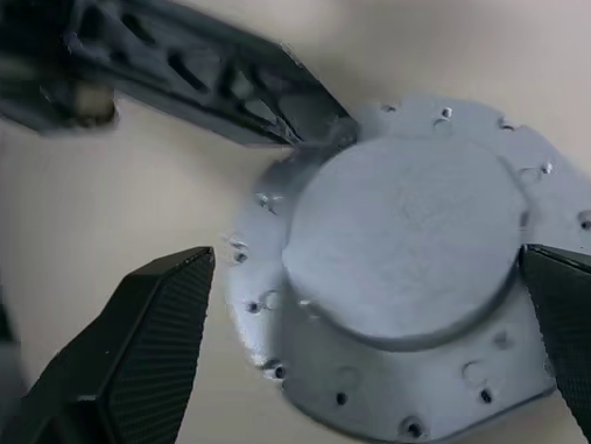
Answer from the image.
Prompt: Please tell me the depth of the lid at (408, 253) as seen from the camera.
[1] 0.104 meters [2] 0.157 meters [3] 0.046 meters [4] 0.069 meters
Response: 1

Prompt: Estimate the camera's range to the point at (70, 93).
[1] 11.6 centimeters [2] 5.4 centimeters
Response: 1

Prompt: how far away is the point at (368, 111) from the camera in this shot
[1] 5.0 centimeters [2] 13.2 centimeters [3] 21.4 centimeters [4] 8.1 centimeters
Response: 2

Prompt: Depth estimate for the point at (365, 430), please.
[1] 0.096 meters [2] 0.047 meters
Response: 1

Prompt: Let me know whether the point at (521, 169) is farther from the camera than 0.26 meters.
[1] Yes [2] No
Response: 2

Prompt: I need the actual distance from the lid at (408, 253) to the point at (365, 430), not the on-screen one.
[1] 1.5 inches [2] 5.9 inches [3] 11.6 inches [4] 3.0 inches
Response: 1

